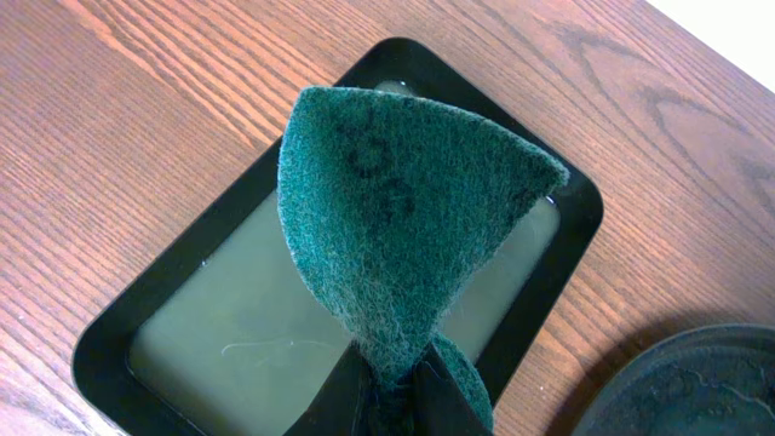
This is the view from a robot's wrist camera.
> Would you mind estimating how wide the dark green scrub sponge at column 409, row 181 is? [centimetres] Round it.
5 centimetres
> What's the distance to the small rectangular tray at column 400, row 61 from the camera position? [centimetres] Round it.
28 centimetres
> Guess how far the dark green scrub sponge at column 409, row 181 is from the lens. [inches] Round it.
3 inches
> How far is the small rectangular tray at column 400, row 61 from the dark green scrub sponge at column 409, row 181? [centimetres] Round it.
22 centimetres
